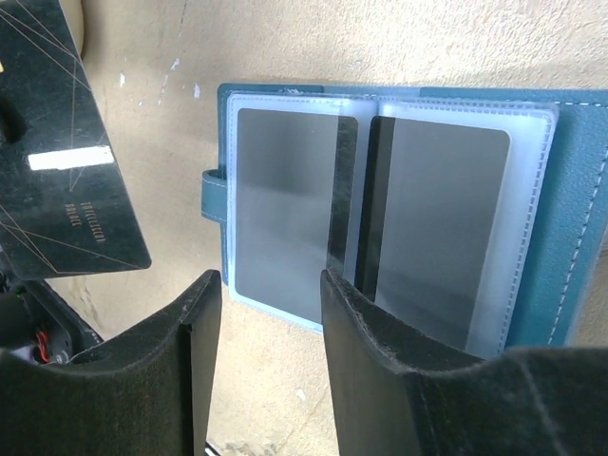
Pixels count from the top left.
is point (383, 186) closer than 200 millimeters to the camera
(Y/N) -> Y
is point (477, 55) closer than 70 millimeters to the camera
(Y/N) -> N
is point (85, 38) closer than 600 millimeters to the camera
(Y/N) -> Y
is point (278, 204) closer than 110 millimeters to the camera
(Y/N) -> N
is point (405, 258) closer than 60 millimeters to the camera
(Y/N) -> N
is point (465, 337) closer than 200 millimeters to the camera
(Y/N) -> Y
How far off is point (552, 324) from whoever took this picture? Roughly is fine. -> Close to 105 millimeters.
